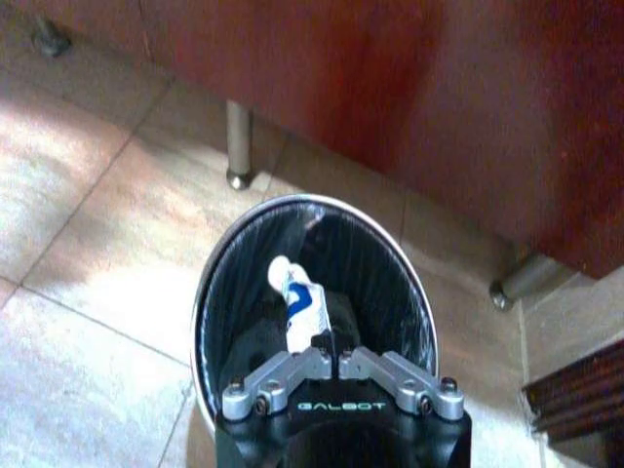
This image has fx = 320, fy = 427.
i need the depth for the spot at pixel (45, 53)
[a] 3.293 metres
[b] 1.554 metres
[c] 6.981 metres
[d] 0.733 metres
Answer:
[d] 0.733 metres
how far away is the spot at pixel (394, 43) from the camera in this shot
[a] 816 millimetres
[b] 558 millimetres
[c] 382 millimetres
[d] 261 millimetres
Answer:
[c] 382 millimetres
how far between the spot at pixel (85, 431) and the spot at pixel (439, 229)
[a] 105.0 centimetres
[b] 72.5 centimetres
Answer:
[b] 72.5 centimetres
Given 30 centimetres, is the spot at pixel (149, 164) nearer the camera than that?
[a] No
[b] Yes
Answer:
[a] No
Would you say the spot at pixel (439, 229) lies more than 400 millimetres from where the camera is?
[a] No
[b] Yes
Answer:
[b] Yes
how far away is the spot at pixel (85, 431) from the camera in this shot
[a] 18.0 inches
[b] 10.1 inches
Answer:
[a] 18.0 inches
